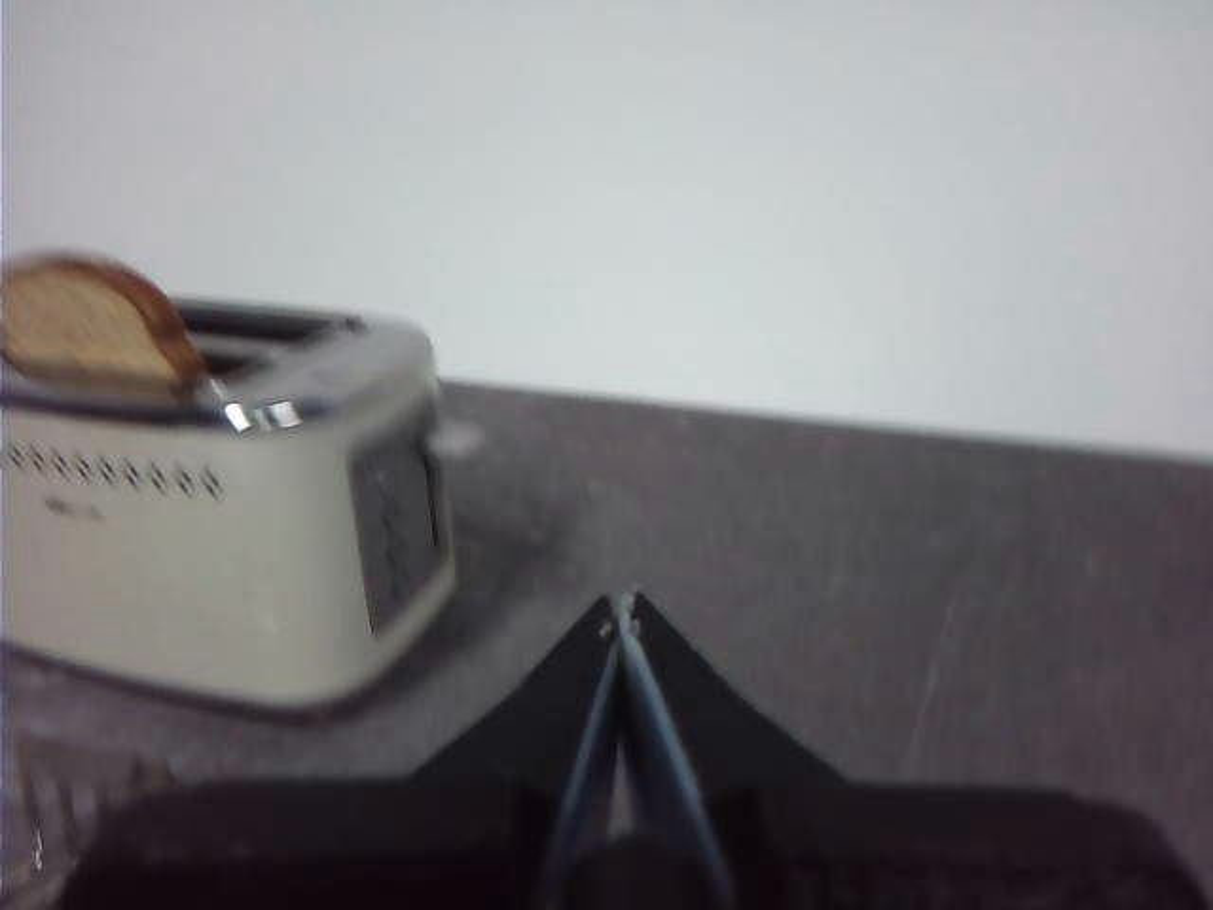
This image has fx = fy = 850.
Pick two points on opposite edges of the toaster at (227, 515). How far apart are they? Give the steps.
Physical span ≈ 21.5 cm
Edges: (227, 304), (227, 698)
Span in the image = 698 − 304 = 394 px
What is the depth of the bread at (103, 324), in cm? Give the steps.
Physical span ≈ 5.4 cm
Edges: (98, 378), (109, 262)
Span in the image = √((109 − 98)² + (378 − 262)²) = 117 px
Distance = focal length × physical span ÷ span in the image = 850 × 5.4 ÷ 117 = 39.2 cm
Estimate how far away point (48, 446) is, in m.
0.39
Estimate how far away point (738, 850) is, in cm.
6.3
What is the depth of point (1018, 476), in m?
0.69
